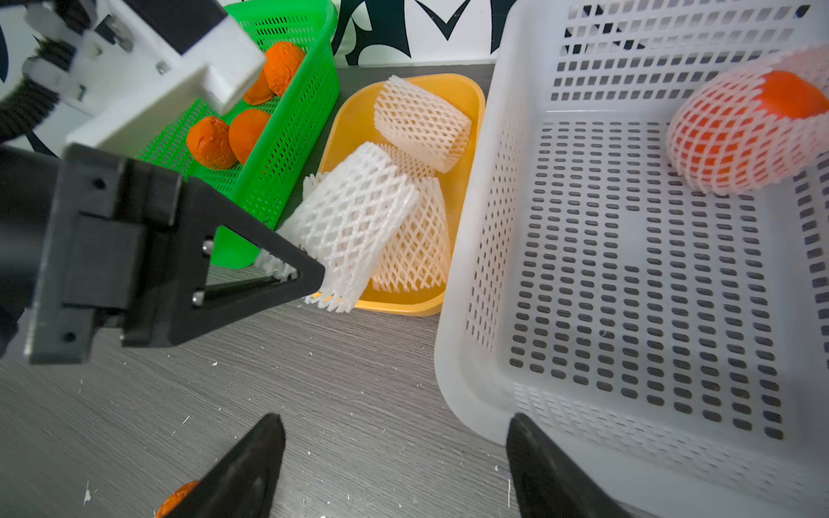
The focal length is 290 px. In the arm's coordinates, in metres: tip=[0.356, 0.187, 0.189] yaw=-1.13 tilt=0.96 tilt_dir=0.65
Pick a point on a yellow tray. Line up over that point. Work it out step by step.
Yellow tray: at (424, 304)
Where the gripper would land: (459, 423)
Error right in the picture ≈ -0.013 m
Error up in the picture ≈ 0.075 m
Picture right, in the arm's axes = (cos(yaw), sin(yaw)) = (cos(-1.13), sin(-1.13)) = (0.427, -0.904)
Picture up, in the arm's axes = (-sin(yaw), cos(yaw)) = (0.904, 0.427)
Move = error right × picture right + error up × picture up = -0.013 × (0.427, -0.904) + 0.075 × (0.904, 0.427) = (0.062, 0.044) m
Target = tip + move = (0.356, 0.187) + (0.062, 0.044) = (0.418, 0.231) m
Length of the move = √(0.062² + 0.044²) = 0.076 m
Lined up before the move (within 0.02 m)? 0.076 ≥ 0.02, so no
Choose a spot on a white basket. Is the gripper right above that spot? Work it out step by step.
White basket: at (637, 301)
Where the gripper would land: (459, 423)
Error right in the picture ≈ 0.152 m
Error up in the picture ≈ 0.085 m
Picture right, in the arm's axes = (cos(yaw), sin(yaw)) = (cos(-1.13), sin(-1.13)) = (0.427, -0.904)
Picture up, in the arm's axes = (-sin(yaw), cos(yaw)) = (0.904, 0.427)
Move = error right × picture right + error up × picture up = 0.152 × (0.427, -0.904) + 0.085 × (0.904, 0.427) = (0.142, -0.101) m
Target = tip + move = (0.356, 0.187) + (0.142, -0.101) = (0.498, 0.086) m
Length of the move = √(0.142² + (-0.101)²) = 0.174 m
Lined up (within 0.02 m)? 0.174 ≥ 0.02, so no
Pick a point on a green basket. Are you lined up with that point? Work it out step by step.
Green basket: at (257, 184)
Where the gripper would land: (459, 423)
Error right in the picture ≈ -0.190 m
Error up in the picture ≈ 0.212 m
Picture right, in the arm's axes = (cos(yaw), sin(yaw)) = (cos(-1.13), sin(-1.13)) = (0.427, -0.904)
Picture up, in the arm's axes = (-sin(yaw), cos(yaw)) = (0.904, 0.427)
Move = error right × picture right + error up × picture up = -0.190 × (0.427, -0.904) + 0.212 × (0.904, 0.427) = (0.111, 0.262) m
Target = tip + move = (0.356, 0.187) + (0.111, 0.262) = (0.467, 0.449) m
Length of the move = √(0.111² + 0.262²) = 0.285 m
Lined up (within 0.02 m)? 0.285 ≥ 0.02, so no
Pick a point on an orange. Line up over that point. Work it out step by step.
Orange: at (208, 137)
Where the gripper would land: (459, 423)
Error right in the picture ≈ -0.301 m
Error up in the picture ≈ 0.318 m
Picture right, in the arm's axes = (cos(yaw), sin(yaw)) = (cos(-1.13), sin(-1.13)) = (0.427, -0.904)
Picture up, in the arm's axes = (-sin(yaw), cos(yaw)) = (0.904, 0.427)
Move = error right × picture right + error up × picture up = -0.301 × (0.427, -0.904) + 0.318 × (0.904, 0.427) = (0.159, 0.408) m
Target = tip + move = (0.356, 0.187) + (0.159, 0.408) = (0.515, 0.595) m
Length of the move = √(0.159² + 0.408²) = 0.438 m
Lined up before the move (within 0.02 m)? 0.438 ≥ 0.02, so no
